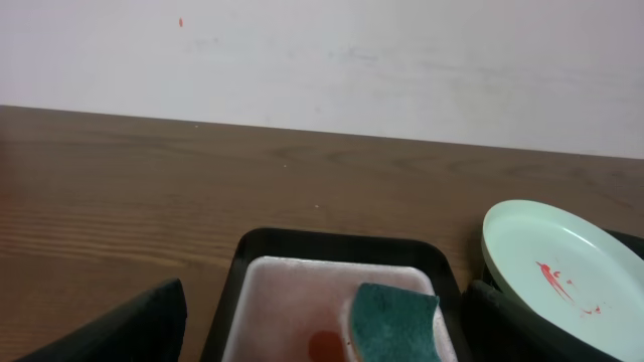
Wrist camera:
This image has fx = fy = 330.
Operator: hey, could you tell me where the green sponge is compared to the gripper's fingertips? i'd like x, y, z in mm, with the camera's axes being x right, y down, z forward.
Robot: (54, 66, 156)
